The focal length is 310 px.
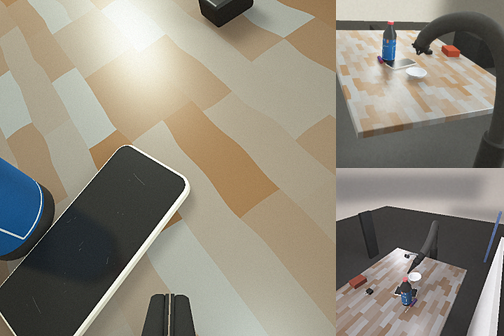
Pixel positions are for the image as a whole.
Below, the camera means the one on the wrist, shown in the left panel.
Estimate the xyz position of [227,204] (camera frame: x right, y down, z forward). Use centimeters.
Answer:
(4.2, 2.6, 22.0)

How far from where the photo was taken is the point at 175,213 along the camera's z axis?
0.23 m

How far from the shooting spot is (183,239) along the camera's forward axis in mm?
217

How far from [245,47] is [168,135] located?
0.11 meters

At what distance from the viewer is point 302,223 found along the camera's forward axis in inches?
7.83

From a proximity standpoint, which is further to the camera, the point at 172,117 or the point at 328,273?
the point at 172,117

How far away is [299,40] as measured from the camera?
0.27m

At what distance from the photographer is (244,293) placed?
19.0 cm

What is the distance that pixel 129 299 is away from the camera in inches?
8.20

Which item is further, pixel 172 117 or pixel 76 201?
pixel 172 117

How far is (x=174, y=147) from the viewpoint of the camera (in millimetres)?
257

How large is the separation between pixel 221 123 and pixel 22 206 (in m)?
0.17

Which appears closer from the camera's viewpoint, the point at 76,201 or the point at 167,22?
the point at 76,201

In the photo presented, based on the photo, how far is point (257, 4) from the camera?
0.31 m

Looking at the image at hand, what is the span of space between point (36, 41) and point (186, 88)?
0.784ft

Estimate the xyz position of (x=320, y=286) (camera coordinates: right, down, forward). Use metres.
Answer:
(0.089, 0.070, 0.180)

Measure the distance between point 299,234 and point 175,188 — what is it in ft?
0.30
